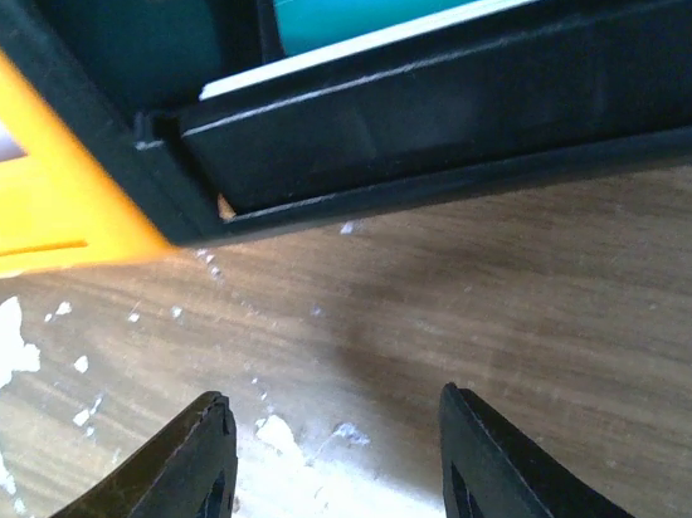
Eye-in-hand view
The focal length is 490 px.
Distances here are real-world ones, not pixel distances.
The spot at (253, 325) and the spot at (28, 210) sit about 5.6 centimeters from each other.
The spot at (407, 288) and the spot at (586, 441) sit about 4.7 centimeters from each other.
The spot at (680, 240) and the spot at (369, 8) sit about 7.8 centimeters from each other.
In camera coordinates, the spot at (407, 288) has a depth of 11.2 centimeters.
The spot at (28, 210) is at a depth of 9.5 centimeters.
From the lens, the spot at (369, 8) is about 10.5 centimeters away.
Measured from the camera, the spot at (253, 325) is 12.5 centimeters away.
